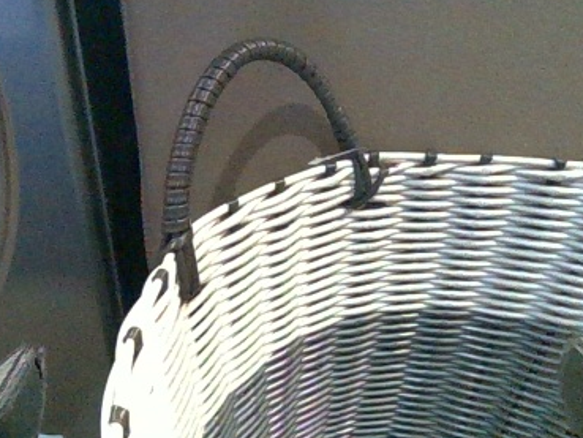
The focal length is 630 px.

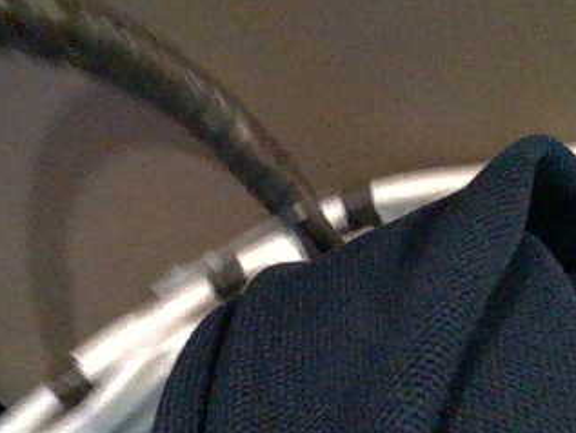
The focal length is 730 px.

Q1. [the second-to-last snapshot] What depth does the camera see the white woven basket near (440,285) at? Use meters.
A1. Roughly 0.430 meters from the viewpoint.

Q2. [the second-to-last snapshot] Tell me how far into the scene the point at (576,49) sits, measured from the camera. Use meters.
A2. The point at (576,49) sits about 0.375 meters away.

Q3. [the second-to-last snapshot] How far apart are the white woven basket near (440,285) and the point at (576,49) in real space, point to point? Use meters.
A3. I'd say 0.165 meters.

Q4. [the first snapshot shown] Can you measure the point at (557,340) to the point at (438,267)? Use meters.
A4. I'd say 0.102 meters.

